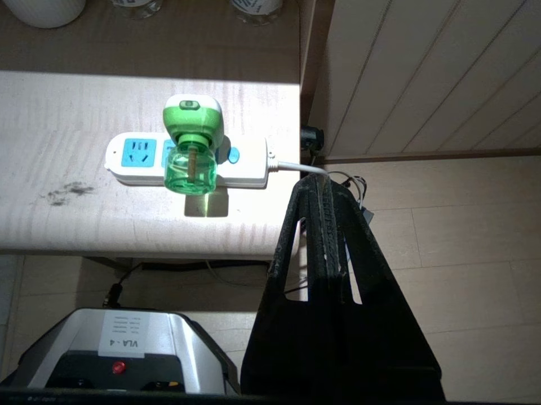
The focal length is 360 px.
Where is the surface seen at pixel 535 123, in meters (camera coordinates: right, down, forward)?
(0.707, -0.211, 0.928)

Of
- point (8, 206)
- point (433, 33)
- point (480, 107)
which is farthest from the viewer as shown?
point (480, 107)

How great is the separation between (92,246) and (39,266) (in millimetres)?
926

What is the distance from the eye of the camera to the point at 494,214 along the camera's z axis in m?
1.183

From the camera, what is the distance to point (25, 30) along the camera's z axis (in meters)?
0.473

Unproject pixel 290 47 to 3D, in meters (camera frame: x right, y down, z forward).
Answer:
(0.026, -0.199, 0.466)

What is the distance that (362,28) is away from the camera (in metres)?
0.623

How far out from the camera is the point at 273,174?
402mm

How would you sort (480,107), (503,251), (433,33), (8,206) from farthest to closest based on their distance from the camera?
(503,251), (480,107), (433,33), (8,206)

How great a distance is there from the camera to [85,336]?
87.8cm

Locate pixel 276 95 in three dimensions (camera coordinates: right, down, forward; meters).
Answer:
(0.008, -0.129, 0.437)

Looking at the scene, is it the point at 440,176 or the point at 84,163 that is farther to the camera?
the point at 440,176

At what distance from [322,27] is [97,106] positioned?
273 millimetres

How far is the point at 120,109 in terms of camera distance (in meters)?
0.434

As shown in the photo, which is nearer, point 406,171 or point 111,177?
point 111,177

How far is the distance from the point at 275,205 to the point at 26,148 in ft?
0.929

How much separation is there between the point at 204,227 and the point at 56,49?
30.4cm

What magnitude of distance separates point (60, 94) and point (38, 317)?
939 millimetres

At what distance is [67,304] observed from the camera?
1127 mm

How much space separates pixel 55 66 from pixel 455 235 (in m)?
1.164

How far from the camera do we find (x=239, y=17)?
0.479 metres

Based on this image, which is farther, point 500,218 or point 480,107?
point 500,218

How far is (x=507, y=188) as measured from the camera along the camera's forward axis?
3.917 ft
